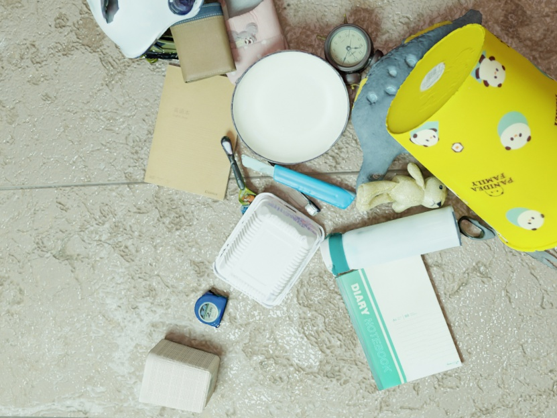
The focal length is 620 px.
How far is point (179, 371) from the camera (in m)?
1.015
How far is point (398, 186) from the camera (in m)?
0.945
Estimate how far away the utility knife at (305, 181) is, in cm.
103.0
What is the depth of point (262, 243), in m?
0.999
